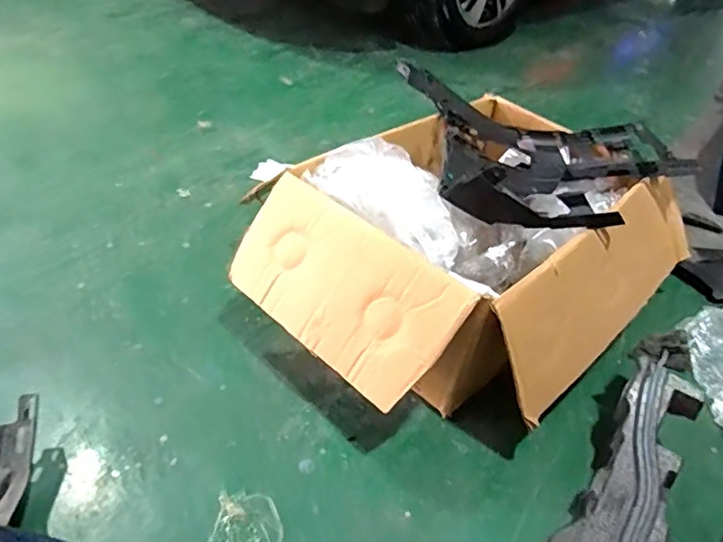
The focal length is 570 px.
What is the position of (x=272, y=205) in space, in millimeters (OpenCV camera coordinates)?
(-159, -117, 1036)

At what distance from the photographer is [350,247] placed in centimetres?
95.2

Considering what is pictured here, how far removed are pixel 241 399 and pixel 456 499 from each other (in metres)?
0.409

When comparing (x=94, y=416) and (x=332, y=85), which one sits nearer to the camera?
(x=94, y=416)

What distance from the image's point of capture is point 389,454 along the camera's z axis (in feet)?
3.050

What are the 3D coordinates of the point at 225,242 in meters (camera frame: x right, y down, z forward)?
(-0.310, -0.064, 1.316)

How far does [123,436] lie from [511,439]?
2.134 ft

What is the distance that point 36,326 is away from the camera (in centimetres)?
109.2

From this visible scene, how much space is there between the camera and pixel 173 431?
3.094 ft

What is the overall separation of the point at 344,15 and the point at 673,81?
1.443m

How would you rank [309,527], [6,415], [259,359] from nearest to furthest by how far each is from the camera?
1. [309,527]
2. [6,415]
3. [259,359]

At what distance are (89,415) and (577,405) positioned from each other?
2.846 ft

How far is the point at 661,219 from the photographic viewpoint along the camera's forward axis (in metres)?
1.144

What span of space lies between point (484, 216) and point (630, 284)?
12.43 inches

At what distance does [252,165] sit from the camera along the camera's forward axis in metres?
1.621

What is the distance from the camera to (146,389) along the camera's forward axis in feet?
3.291

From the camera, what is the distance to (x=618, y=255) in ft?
3.424

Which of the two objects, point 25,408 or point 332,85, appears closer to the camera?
point 25,408

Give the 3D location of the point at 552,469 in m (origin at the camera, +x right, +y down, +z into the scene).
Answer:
(0.323, 0.334, 0.937)

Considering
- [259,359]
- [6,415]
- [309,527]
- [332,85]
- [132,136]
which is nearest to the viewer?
[309,527]

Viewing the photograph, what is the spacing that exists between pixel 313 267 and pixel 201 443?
34.7 centimetres

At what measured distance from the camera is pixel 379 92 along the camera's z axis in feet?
6.910
